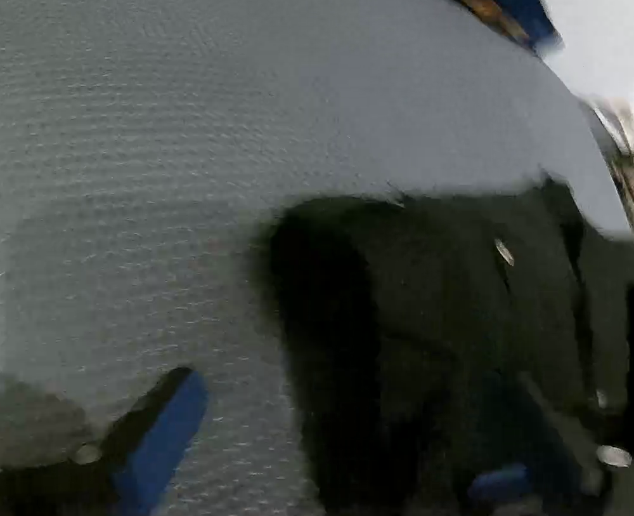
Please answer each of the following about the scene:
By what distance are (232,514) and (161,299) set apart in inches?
3.02

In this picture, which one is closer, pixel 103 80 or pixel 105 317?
pixel 105 317

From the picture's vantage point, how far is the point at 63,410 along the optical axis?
93 mm

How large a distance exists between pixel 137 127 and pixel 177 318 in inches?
2.97

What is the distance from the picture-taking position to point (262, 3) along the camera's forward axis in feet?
0.65

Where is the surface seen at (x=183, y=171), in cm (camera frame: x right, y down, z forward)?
(-5.2, -3.3, 14.2)

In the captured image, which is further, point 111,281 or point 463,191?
point 463,191

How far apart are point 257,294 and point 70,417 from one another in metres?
0.08

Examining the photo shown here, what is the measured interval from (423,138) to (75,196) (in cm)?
20.5

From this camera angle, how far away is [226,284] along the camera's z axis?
13.8cm

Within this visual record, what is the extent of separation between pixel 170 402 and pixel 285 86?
0.16 m

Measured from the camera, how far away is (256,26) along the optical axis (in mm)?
190

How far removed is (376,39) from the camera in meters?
0.26

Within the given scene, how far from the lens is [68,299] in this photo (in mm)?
105

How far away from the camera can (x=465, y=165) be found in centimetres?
26.0

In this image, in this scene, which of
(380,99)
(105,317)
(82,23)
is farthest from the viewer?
(380,99)

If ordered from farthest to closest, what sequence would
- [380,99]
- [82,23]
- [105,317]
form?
[380,99] > [82,23] > [105,317]

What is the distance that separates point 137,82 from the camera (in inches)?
5.53

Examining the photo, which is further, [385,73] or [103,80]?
[385,73]

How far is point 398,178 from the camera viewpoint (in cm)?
21.1

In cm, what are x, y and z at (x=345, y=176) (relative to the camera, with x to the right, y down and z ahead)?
(1.4, -4.0, 18.9)

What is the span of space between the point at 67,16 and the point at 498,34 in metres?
0.57

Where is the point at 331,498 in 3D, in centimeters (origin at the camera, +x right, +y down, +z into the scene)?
(0.4, 9.2, 12.9)
